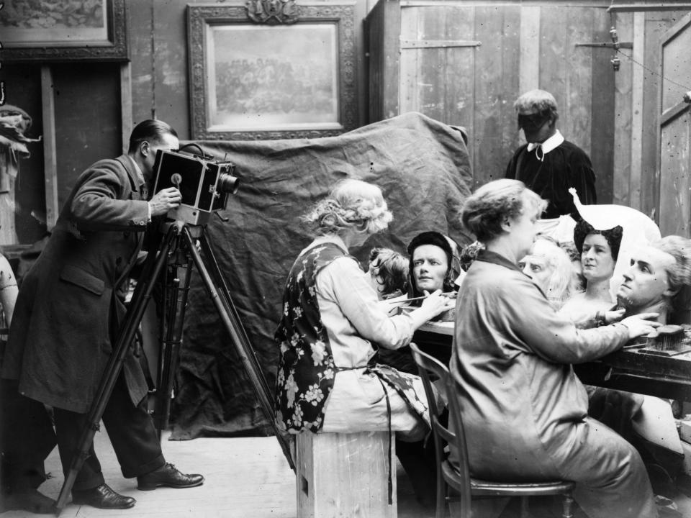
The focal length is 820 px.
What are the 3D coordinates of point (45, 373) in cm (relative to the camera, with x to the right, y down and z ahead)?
(-129, 49, 354)

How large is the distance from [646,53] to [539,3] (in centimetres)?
77

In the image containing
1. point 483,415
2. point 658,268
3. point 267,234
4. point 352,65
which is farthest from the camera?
point 352,65

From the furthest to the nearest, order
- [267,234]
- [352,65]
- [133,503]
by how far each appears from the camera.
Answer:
[352,65], [267,234], [133,503]

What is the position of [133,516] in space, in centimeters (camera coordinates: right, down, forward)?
(-90, 110, 350)

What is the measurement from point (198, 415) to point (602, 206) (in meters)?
2.49

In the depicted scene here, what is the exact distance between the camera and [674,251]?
310 centimetres

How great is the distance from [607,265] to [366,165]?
172 cm

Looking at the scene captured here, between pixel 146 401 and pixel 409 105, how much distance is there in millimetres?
2628

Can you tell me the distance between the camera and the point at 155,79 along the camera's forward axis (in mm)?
5574

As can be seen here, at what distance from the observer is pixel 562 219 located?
4.51 meters

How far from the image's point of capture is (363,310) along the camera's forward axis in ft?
9.86

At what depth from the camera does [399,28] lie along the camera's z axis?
528 cm

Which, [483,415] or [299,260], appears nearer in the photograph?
[483,415]

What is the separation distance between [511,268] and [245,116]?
3.39 m

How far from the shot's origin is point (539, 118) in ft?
16.0

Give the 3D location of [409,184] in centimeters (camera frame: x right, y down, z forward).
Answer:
(37, -44, 482)

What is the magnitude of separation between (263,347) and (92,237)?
141 cm

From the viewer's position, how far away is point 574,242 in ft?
13.4

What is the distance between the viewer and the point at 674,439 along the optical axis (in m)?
3.30

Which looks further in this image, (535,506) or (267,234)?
(267,234)

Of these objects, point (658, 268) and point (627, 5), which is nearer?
point (658, 268)

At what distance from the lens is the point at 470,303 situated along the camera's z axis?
259cm
